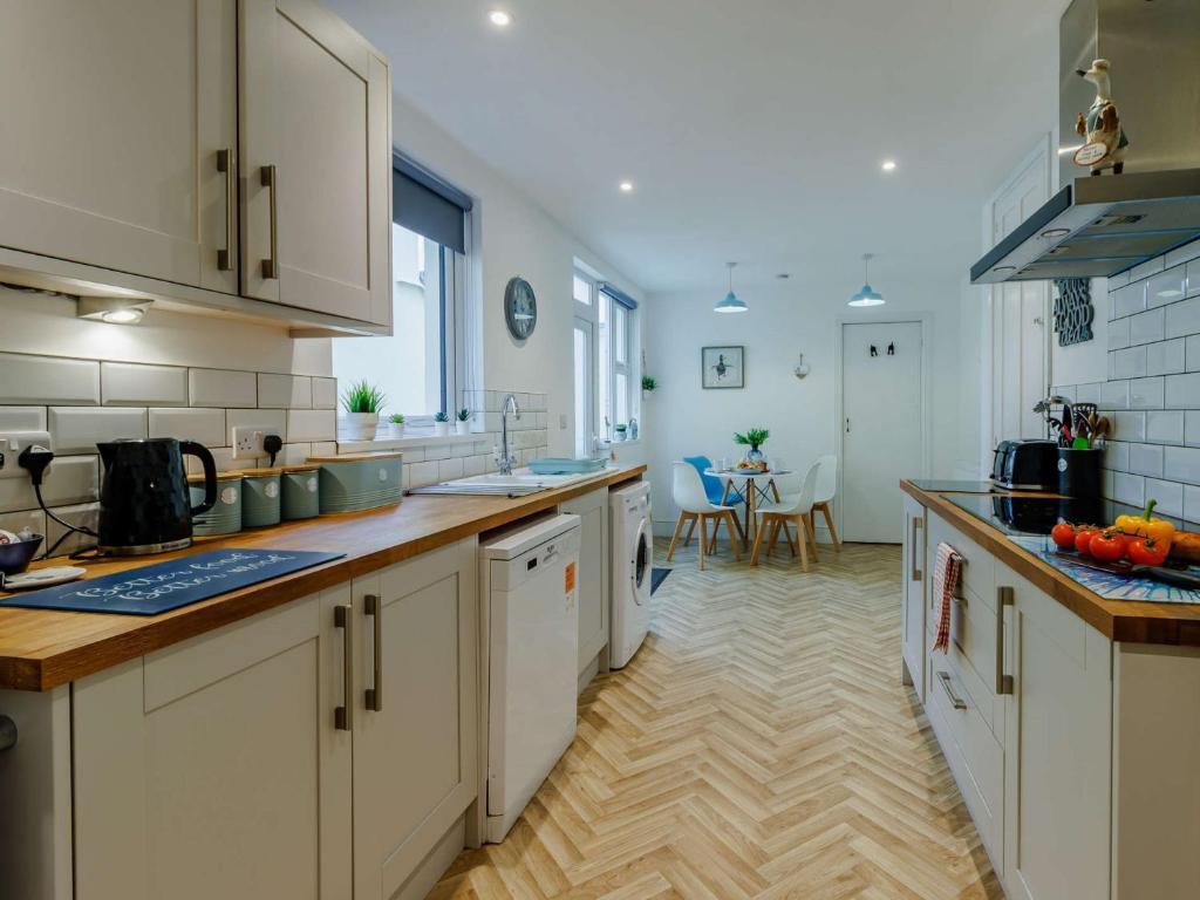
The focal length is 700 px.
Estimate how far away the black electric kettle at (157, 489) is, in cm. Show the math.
Edges: (99, 496), (218, 496)
Physical size: about 22.7 cm
Size in pixels = 218 - 99 = 119 px
Depth = focal length * physical size / size in pixels = 700 * 22.7 / 119 = 133.5 cm
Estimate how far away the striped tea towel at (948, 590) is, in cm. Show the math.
Edges: (950, 546), (939, 651)
Physical size: about 31.0 cm
Size in pixels = sqrt((950 - 939)^2 + (651 - 546)^2) = 106 px
Depth = focal length * physical size / size in pixels = 700 * 31.0 / 106 = 204.7 cm
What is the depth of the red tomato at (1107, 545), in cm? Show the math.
Edges: (1088, 545), (1126, 545)
Physical size: about 7.2 cm
Size in pixels = 1126 - 1088 = 38 px
Depth = focal length * physical size / size in pixels = 700 * 7.2 / 38 = 132.6 cm
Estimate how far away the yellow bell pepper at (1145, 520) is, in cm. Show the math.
Edges: (1115, 518), (1175, 532)
Physical size: about 11.7 cm
Size in pixels = sqrt((1175 - 1115)^2 + (532 - 518)^2) = 62 px
Depth = focal length * physical size / size in pixels = 700 * 11.7 / 62 = 132.1 cm
